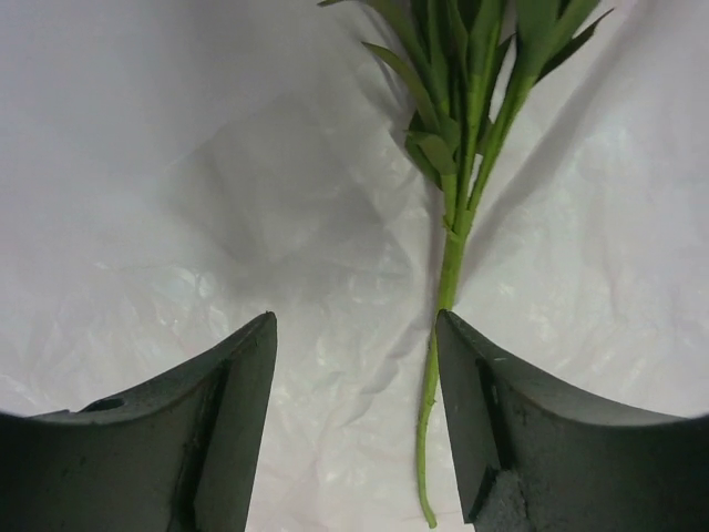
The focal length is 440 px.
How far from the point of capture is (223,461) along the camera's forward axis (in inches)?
3.55

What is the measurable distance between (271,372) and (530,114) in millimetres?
116

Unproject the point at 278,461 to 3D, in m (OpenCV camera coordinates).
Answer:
(-0.041, 0.095, 0.213)

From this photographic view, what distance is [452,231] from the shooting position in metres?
0.150

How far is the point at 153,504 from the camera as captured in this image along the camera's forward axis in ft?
0.209

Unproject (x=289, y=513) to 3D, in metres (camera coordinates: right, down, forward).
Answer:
(-0.039, 0.136, 0.238)

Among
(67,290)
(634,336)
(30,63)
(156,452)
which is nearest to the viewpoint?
(156,452)

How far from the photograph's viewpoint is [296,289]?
162 mm

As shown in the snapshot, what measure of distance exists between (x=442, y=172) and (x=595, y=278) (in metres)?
0.082

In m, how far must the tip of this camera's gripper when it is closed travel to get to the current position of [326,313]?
0.023

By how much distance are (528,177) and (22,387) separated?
21.0 centimetres

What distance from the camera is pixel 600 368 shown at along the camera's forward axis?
7.79 inches

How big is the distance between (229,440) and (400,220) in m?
0.090

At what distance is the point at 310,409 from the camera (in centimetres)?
19.5

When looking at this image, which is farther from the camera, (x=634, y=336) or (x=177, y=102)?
(x=634, y=336)

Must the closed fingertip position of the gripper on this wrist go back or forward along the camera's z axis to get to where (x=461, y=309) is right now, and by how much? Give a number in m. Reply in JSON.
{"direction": "forward", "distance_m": 0.024}

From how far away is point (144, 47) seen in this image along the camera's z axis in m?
0.117

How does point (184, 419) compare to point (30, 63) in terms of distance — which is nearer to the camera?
point (184, 419)

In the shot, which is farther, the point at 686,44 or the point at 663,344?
the point at 663,344

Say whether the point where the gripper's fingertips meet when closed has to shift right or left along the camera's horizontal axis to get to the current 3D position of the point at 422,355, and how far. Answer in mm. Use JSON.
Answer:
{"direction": "right", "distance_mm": 28}

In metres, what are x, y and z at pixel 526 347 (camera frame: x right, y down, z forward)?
(0.072, 0.034, 0.187)

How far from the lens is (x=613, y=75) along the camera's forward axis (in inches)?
5.20

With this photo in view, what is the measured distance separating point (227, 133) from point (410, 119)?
0.056m

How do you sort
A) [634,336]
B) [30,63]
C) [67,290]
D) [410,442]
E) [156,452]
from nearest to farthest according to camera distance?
[156,452] < [30,63] < [67,290] < [634,336] < [410,442]

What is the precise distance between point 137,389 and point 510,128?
12.2 centimetres

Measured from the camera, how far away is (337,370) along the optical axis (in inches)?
7.27

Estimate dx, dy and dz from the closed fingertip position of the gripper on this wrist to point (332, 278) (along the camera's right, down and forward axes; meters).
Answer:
(-0.009, -0.015, 0.012)
